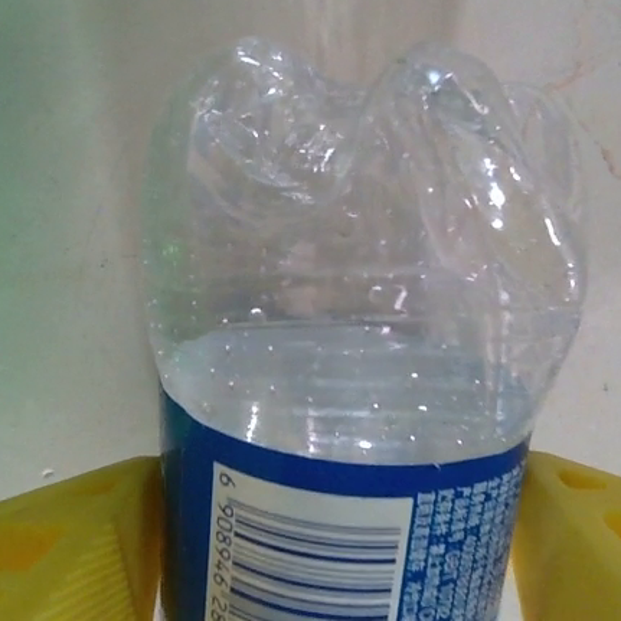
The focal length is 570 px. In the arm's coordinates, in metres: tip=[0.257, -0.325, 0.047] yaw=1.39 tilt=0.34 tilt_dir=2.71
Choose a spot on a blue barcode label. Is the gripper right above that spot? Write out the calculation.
Blue barcode label: pixel (311, 538)
Spot straight below the gripper: (335, 485)
Error right in the image ≈ -0.004 m
Error up in the image ≈ 0.006 m (as if seen from straight overhead; perspective puts the point's pixel below the landing spot)
Image right, in the arm's axes = (cos(yaw), sin(yaw)) = (cos(1.39), sin(1.39)) = (0.180, 0.984)
Image up, in the arm's axes = (-sin(yaw), cos(yaw)) = (-0.984, 0.180)
Move = error right * image right + error up * image up = -0.004 * (0.180, 0.984) + 0.006 * (-0.984, 0.180) = (-0.007, -0.003) m
New position = tip + move = (0.257, -0.325) + (-0.007, -0.003) = (0.250, -0.328) m
Length of the move = sqrt((-0.007)^2 + (-0.003)^2) = 0.008 m
Lined up (within 0.02 m)? 0.008 < 0.02, so yes
